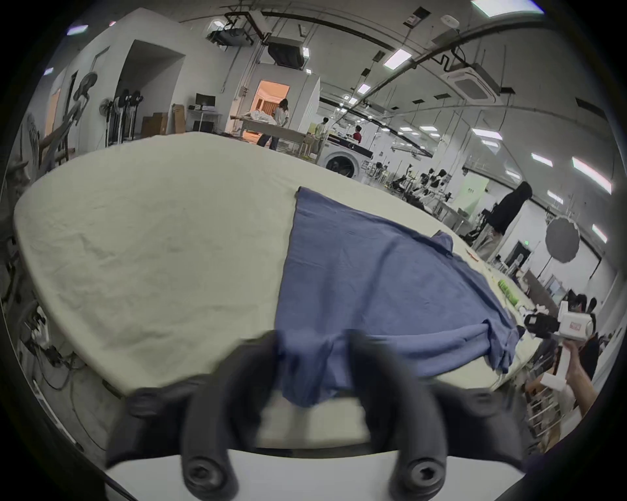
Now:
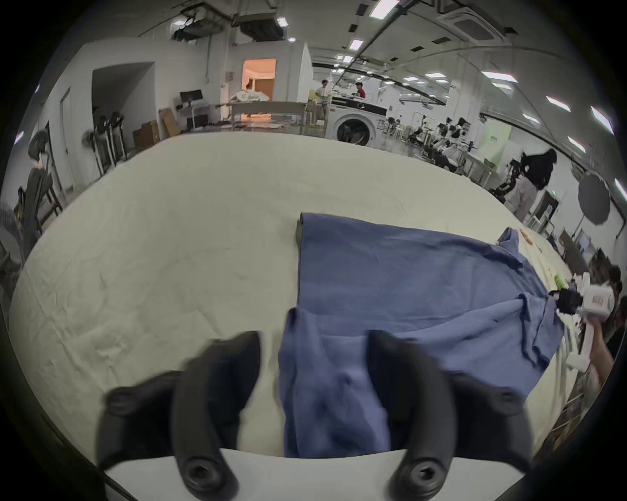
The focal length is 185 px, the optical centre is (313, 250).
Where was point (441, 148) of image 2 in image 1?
[419, 195]
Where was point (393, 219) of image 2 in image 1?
[350, 207]
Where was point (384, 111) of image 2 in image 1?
[370, 154]
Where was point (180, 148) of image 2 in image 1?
[209, 142]
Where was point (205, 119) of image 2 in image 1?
[211, 126]
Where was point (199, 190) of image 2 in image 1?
[237, 167]
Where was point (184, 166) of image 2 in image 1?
[219, 153]
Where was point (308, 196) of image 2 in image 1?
[302, 186]
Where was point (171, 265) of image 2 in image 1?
[229, 187]
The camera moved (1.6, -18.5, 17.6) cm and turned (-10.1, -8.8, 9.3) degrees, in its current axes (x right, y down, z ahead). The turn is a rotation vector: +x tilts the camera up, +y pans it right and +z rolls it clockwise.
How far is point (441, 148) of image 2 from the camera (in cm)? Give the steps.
Match in image 1: (419, 195)
Lens distortion: too large to triangulate
Depth by eye ≈ 369.6 cm
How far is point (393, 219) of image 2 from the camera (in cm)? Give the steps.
Match in image 1: (350, 207)
Lens distortion: small
Corrected for the turn = (350, 207) rotated by (10.1, 8.8, -9.3) degrees = (373, 159)
Disparity in y = 159 - 219 = -60 px
Pixels from centre = 159 - 250 = -91 px
Depth = (focal length · move down - pixels from centre · move ahead) / disparity = (185 · (-18.5) - (-91) · 17.6) / (-60) = (-3422.5 - (-1601.6)) / (-60) = -1820.9 / (-60) = 30.3 cm
